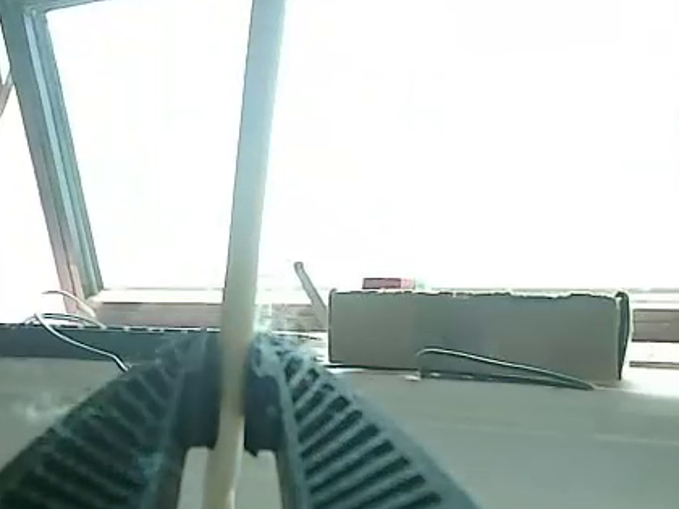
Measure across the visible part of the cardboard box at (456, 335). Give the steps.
Physical span ~ 19.1 cm
Edge pixels: (330, 334), (628, 338)
Apparent span = sqrt((628 - 330)**2 + (338 - 334)**2) = 298 px
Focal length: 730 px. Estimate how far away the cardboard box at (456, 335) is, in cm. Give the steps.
Depth = focal length * physical span / apparent span = 730 * 19.1 / 298 = 46.8 cm
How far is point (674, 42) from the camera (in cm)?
64.7
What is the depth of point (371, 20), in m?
0.759
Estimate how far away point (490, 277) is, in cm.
72.5
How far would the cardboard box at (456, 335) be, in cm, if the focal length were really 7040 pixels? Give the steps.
Depth = focal length * physical span / apparent span = 7040 * 19.1 / 298 = 451.2 cm
